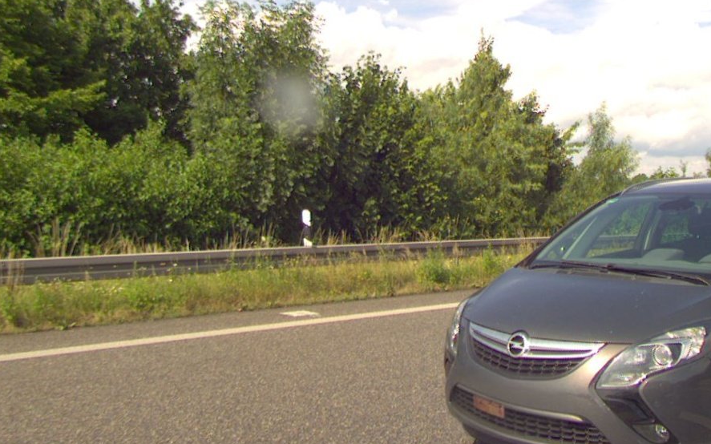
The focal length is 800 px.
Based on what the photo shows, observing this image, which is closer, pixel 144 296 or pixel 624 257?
pixel 624 257

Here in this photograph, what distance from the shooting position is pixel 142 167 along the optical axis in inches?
558

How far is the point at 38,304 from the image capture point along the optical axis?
9545 mm

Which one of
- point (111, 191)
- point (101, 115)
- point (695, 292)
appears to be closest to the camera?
point (695, 292)

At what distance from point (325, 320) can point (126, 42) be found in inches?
538

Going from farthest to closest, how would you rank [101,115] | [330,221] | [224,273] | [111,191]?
1. [101,115]
2. [330,221]
3. [111,191]
4. [224,273]

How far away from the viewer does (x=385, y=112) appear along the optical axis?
58.6 feet

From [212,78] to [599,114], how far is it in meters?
15.3

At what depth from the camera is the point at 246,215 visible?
15.2 m

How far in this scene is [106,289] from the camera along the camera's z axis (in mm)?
10399

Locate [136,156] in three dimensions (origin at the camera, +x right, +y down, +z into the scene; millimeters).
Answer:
(-3869, -1125, 14244)

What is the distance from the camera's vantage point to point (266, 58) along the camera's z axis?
51.6 feet

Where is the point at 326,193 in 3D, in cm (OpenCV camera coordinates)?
(-66, -64, 1855)

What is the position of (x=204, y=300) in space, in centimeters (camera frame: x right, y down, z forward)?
(-205, 102, 1091)

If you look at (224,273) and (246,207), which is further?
(246,207)

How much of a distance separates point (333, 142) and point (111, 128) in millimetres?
6867

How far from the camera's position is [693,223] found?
6142 mm

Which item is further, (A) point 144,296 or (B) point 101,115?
(B) point 101,115

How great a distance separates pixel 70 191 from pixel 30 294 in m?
3.37

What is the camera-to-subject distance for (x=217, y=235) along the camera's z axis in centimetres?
1473

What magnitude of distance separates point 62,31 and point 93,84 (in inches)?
76.4

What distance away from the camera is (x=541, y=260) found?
16.5 feet

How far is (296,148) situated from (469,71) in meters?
9.51
